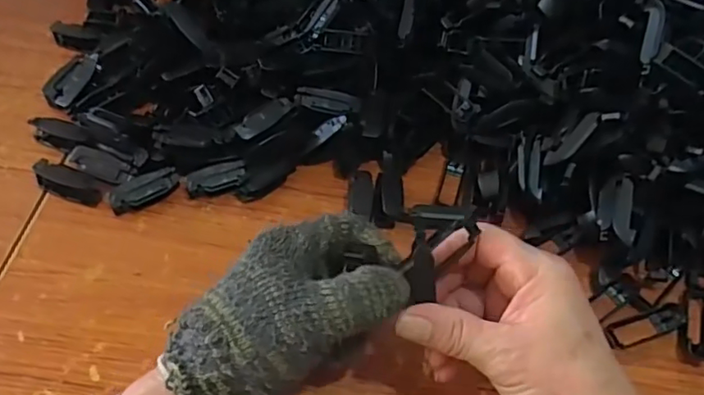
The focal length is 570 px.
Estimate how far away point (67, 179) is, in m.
0.401
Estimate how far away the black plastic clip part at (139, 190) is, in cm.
40.7
